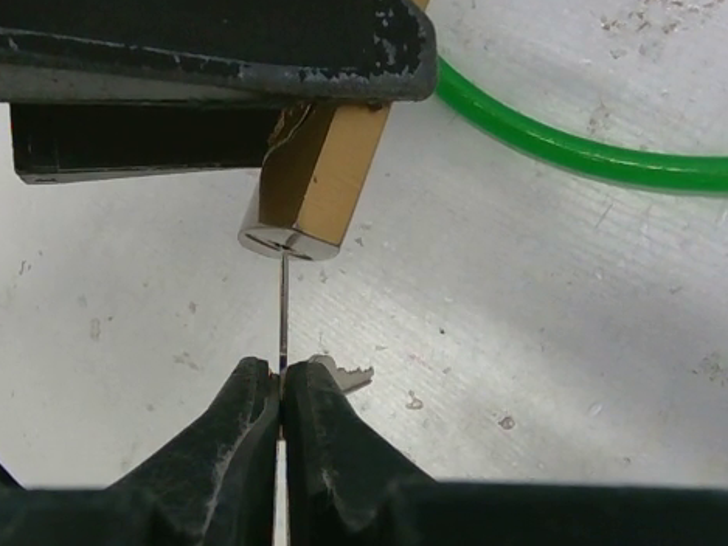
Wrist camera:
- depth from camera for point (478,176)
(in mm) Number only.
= 272
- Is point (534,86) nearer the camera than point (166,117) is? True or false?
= False
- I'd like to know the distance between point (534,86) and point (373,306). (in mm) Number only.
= 107
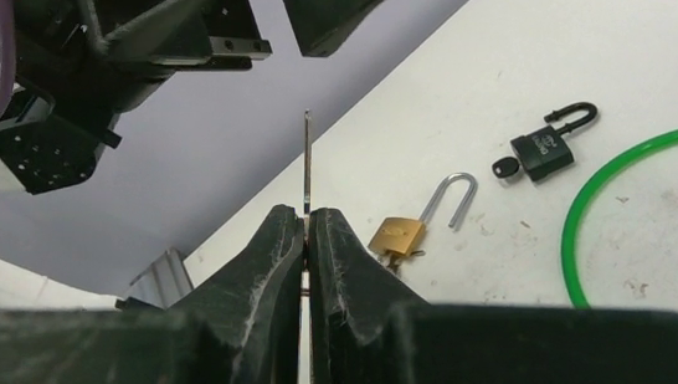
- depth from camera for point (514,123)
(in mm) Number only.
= 658
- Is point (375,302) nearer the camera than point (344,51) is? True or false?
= True
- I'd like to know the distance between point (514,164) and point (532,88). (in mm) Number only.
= 143
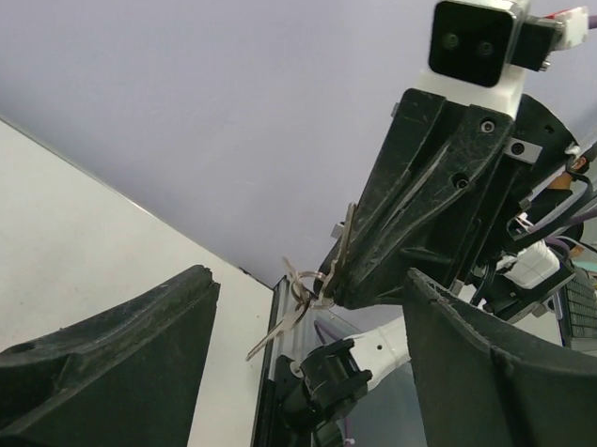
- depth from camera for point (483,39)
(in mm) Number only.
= 196
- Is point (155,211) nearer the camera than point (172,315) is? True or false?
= False
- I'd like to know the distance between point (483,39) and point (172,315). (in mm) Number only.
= 191
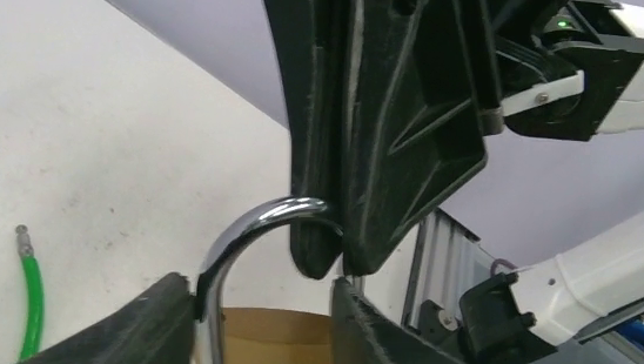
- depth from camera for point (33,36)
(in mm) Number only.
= 581
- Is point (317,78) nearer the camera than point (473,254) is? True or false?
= True
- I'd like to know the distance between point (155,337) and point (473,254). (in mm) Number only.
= 759
